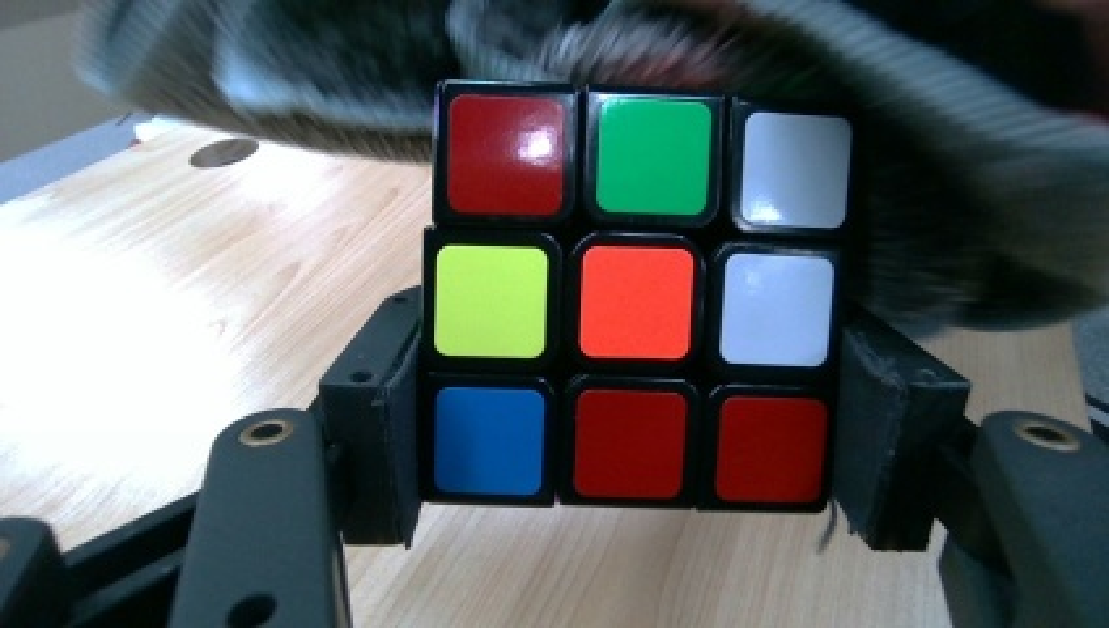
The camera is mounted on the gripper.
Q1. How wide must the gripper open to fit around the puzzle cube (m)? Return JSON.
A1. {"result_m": 0.061}

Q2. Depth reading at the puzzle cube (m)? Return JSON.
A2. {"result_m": 0.083}

